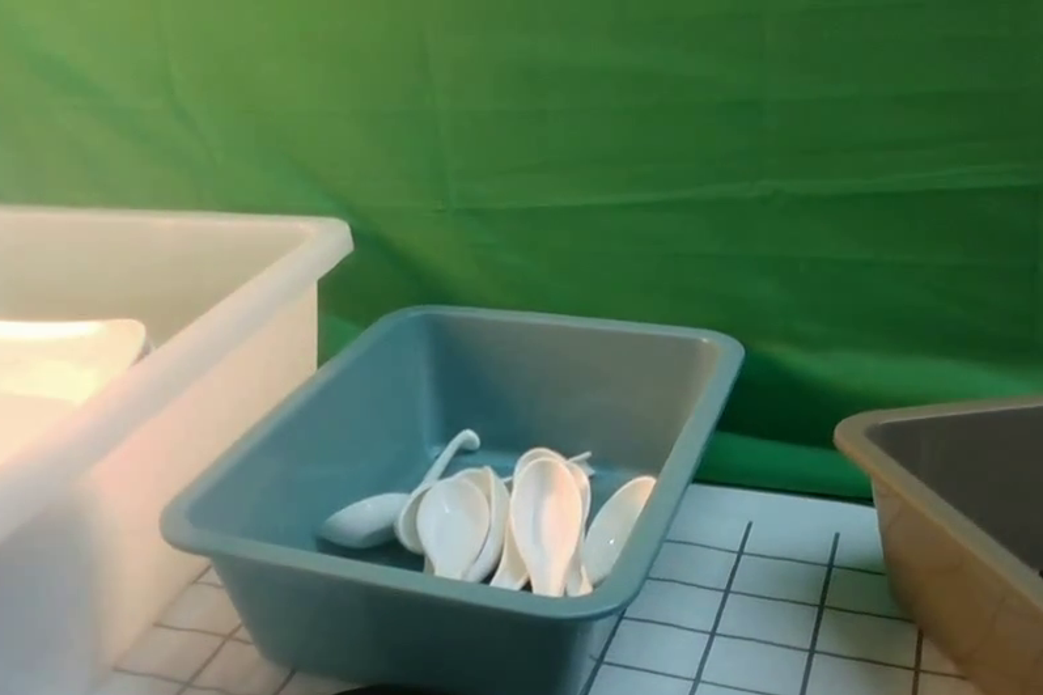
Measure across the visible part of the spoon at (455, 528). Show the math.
True size ≈ 4.0 cm
Edges: (418, 528), (490, 528)
Size in pixels = 490 - 418 = 72 px
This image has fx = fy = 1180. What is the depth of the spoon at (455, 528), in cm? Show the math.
Depth = focal length * true size / size in pixels = 1180 * 4.0 / 72 = 65.6 cm
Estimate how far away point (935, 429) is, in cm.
60.1
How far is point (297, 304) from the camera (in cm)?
72.1
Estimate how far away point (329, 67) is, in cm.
72.2
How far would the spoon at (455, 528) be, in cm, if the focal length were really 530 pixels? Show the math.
Depth = focal length * true size / size in pixels = 530 * 4.0 / 72 = 29.4 cm
